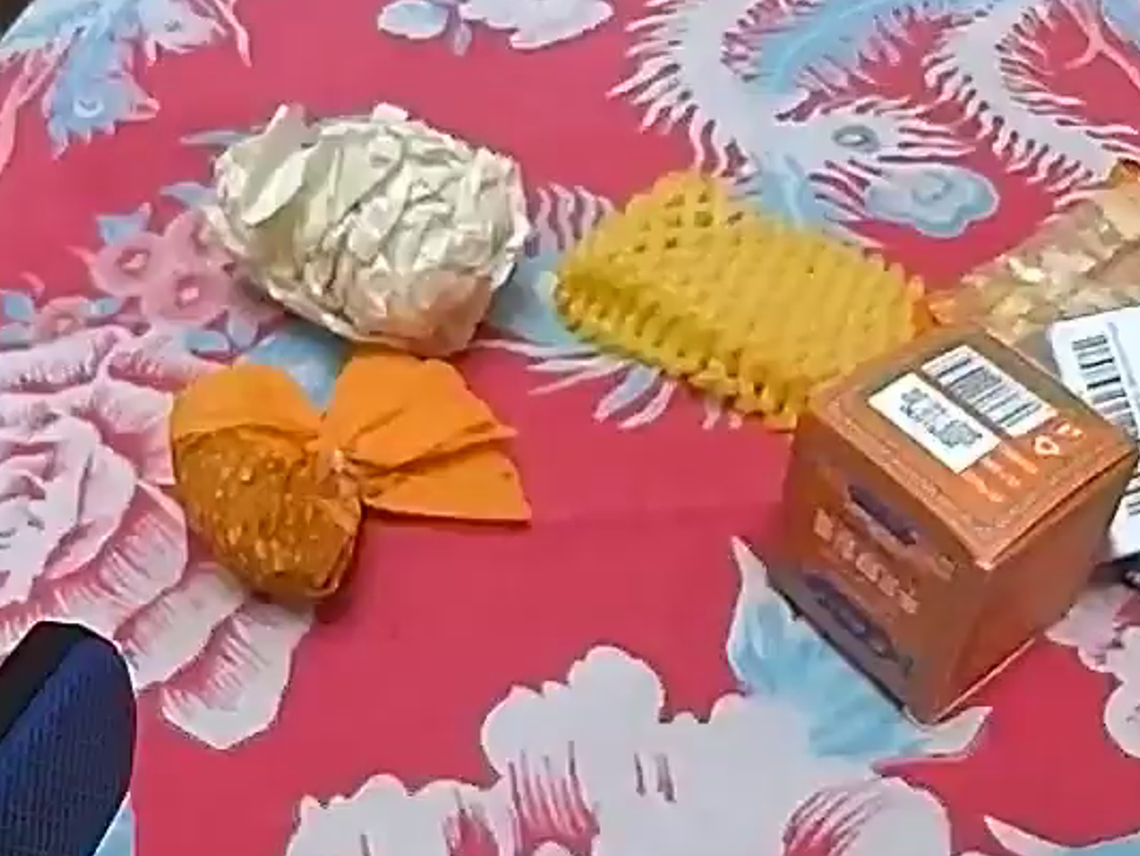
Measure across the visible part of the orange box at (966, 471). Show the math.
Physical size: about 6.2 cm
Opposite edges: (827, 637), (1047, 376)
Size in the image = sqrt((1047 - 827)^2 + (637 - 376)^2) = 341 px
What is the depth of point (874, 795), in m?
0.218
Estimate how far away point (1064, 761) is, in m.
0.225
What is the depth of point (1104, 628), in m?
0.250
